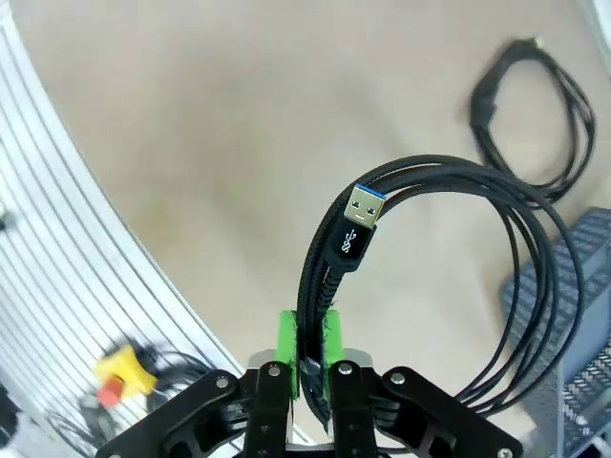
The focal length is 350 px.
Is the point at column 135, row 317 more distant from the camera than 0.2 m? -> yep
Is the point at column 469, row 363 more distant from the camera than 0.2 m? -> yep
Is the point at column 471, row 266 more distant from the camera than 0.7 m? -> nope
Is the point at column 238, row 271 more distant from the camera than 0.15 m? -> yep
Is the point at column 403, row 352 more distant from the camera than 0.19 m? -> yep
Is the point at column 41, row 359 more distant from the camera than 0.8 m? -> nope
